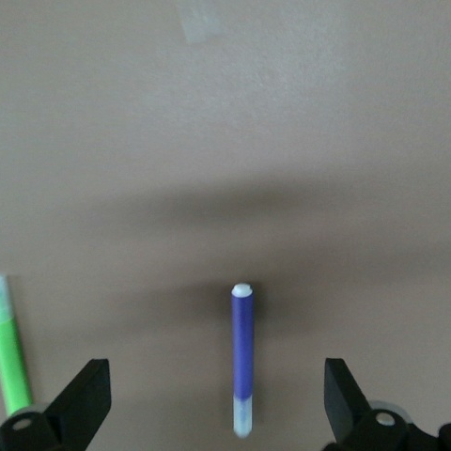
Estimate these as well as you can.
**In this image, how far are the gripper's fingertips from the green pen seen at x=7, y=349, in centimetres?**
~21.4 cm

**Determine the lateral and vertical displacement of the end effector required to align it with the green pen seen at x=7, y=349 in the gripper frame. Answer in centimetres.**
17.4 cm to the left, 4.4 cm down

